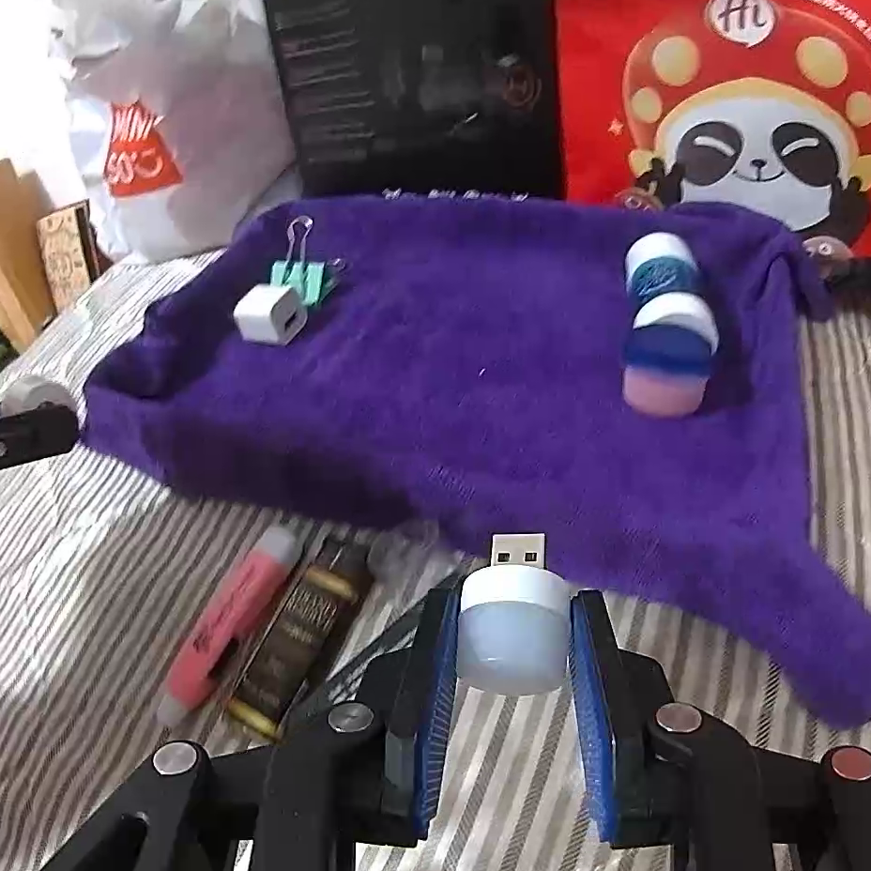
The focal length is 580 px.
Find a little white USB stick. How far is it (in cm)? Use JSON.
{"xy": [515, 603], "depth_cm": 10.9}
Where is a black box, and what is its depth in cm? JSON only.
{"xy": [411, 23], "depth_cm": 28.2}
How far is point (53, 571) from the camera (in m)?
0.213
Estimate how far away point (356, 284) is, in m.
0.331
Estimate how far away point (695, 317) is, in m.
0.229
